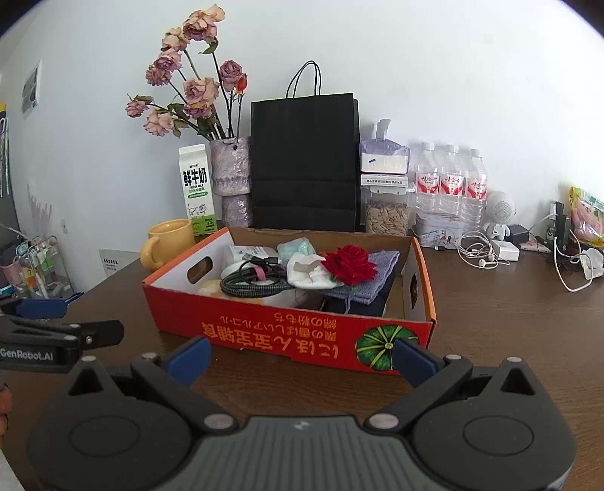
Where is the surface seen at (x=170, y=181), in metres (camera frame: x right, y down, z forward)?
(-0.451, -0.312, 0.847)

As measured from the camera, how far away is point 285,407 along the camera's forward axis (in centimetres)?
23.3

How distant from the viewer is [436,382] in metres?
0.070

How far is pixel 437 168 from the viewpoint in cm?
58.0

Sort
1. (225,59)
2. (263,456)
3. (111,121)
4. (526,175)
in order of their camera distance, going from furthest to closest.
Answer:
(111,121) > (225,59) > (526,175) > (263,456)

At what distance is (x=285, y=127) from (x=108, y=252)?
106.3cm

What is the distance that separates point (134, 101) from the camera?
0.550 metres

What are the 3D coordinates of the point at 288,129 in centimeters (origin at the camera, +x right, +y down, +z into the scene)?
(-3.2, -32.5, 57.9)

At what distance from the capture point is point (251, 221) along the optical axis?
2.376 feet

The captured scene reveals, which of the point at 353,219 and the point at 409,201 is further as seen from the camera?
the point at 353,219

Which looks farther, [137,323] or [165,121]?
[165,121]

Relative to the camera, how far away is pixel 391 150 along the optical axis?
510 mm

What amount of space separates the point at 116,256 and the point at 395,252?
1253 mm

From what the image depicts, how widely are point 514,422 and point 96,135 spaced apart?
4.581ft

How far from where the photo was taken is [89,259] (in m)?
1.207

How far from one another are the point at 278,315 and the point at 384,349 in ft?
0.338

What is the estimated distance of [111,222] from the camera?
1028 millimetres

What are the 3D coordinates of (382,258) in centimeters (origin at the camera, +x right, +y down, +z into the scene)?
(9.8, -1.8, 33.4)

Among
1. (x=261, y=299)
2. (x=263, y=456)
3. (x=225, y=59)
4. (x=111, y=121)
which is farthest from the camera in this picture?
(x=111, y=121)

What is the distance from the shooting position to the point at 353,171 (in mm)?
564

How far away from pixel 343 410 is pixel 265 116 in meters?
0.613

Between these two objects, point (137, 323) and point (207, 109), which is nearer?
point (137, 323)

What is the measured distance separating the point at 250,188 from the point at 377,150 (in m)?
0.324
